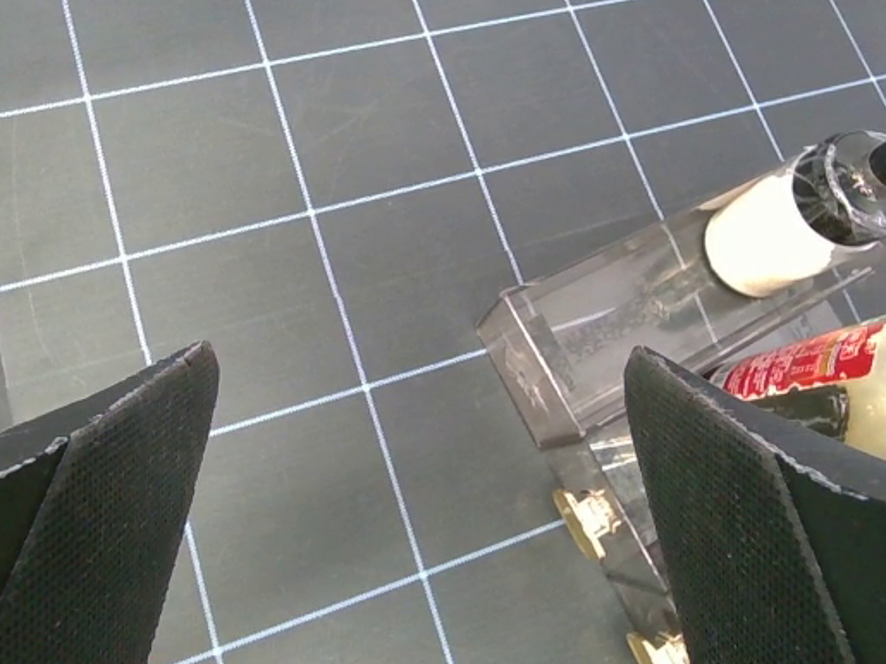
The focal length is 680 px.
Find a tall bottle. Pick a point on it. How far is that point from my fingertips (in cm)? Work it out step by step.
Where the fingertips would meet: at (418, 364), depth ≈ 14.9 cm
Tall bottle: at (838, 198), depth ≈ 33.1 cm
Forward = object depth - fingertip depth = 33.1 - 14.9 = 18.2 cm
Right of the fingertips ≈ 20.5 cm
Down from the fingertips ≈ -6.0 cm
Distance = sqrt(forward^2 + right^2 + down^2) = sqrt(18.2^2 + 20.5^2 + (-6.0)^2) = 28.1 cm
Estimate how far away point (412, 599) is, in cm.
35.2
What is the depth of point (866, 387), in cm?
26.6
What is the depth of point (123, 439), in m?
0.105
